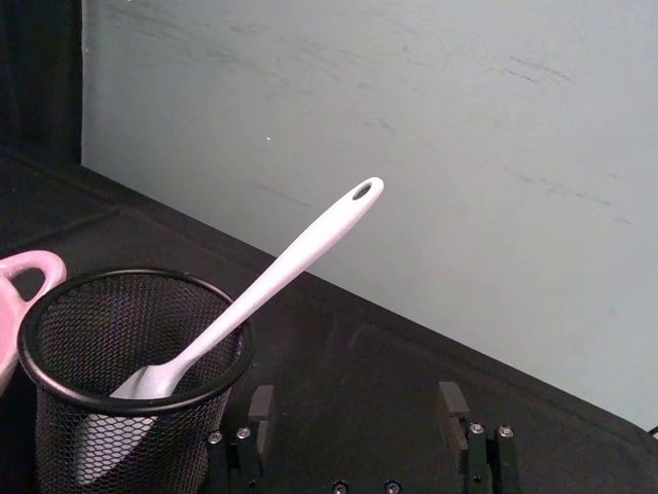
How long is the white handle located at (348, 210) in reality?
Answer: 128 millimeters.
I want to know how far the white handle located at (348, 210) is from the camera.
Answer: 182 millimeters.
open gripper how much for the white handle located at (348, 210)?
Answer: 12 millimeters.
